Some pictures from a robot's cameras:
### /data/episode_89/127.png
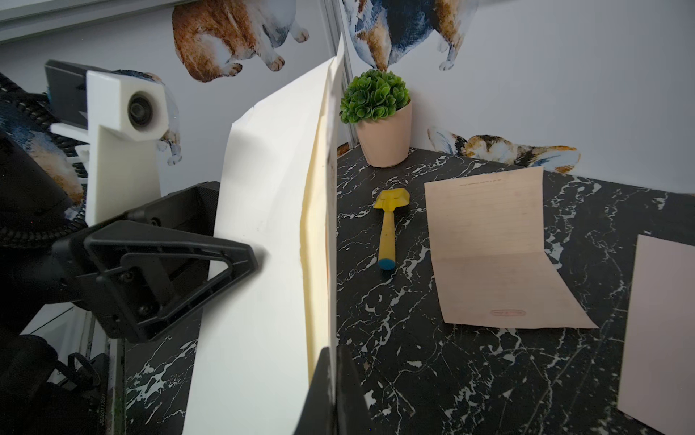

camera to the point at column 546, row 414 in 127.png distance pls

21 centimeters.

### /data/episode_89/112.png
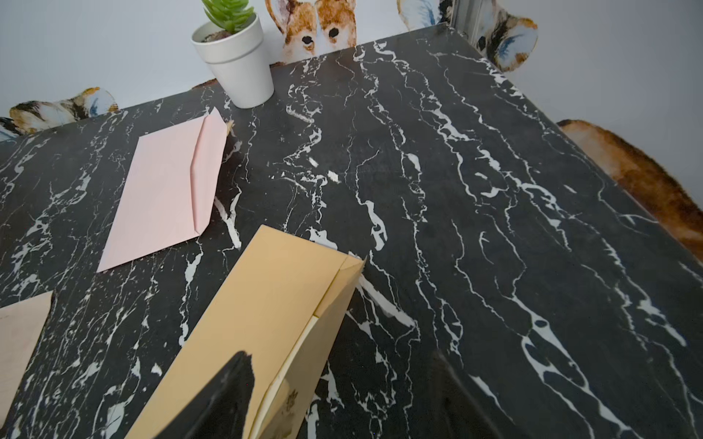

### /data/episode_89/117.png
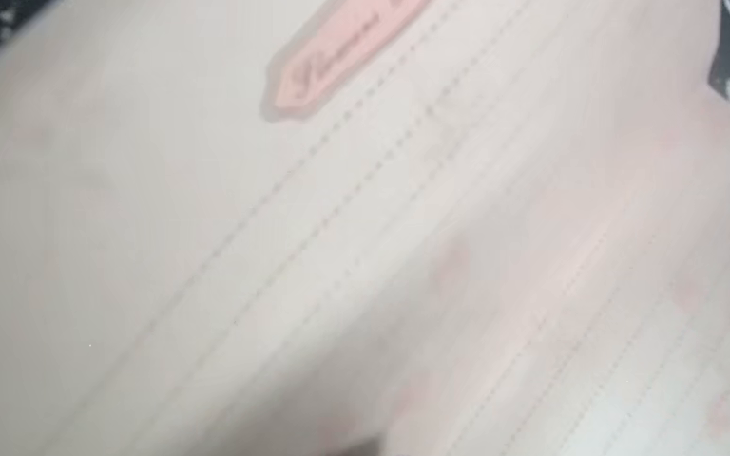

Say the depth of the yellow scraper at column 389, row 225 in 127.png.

39 centimeters.

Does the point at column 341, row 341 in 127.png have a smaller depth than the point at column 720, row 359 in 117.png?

No.

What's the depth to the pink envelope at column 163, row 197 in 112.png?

29 centimeters.

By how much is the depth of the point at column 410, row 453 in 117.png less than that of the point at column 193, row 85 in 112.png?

34 centimeters.

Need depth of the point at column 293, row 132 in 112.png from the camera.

32 centimeters.

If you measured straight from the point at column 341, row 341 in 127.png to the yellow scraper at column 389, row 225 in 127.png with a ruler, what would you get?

18 centimeters.

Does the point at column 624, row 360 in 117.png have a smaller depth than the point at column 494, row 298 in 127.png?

Yes.

